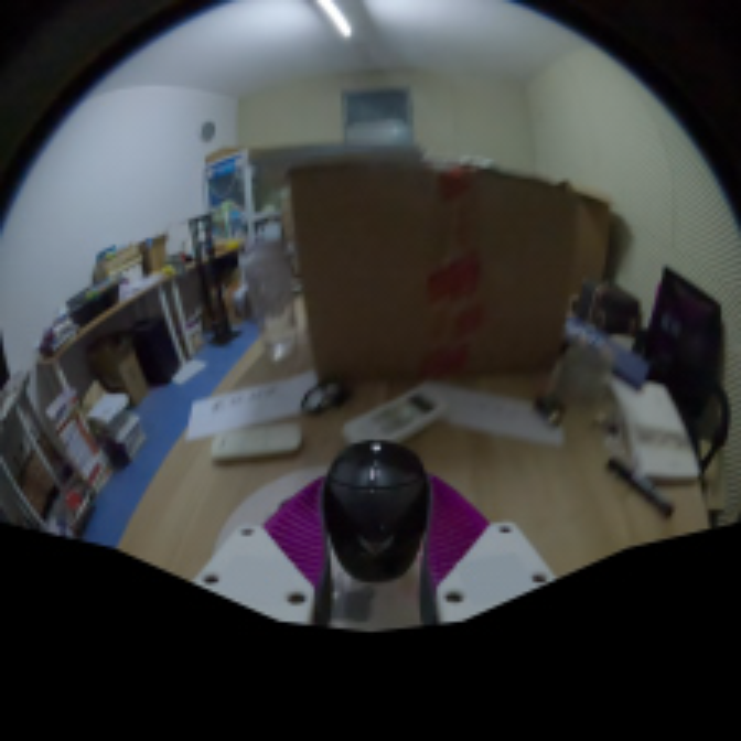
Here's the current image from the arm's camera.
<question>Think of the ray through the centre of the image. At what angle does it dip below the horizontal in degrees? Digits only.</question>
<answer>33</answer>
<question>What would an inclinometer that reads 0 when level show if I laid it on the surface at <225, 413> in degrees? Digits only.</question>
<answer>0</answer>
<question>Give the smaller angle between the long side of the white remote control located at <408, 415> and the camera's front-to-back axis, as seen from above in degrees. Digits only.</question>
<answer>60</answer>
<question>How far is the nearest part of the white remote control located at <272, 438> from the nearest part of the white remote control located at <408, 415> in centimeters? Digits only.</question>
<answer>5.6</answer>
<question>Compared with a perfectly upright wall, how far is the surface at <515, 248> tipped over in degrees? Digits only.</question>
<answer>0</answer>
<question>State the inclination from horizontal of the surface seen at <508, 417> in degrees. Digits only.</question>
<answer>1</answer>
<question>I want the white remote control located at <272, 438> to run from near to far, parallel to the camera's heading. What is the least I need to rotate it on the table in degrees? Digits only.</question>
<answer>80</answer>
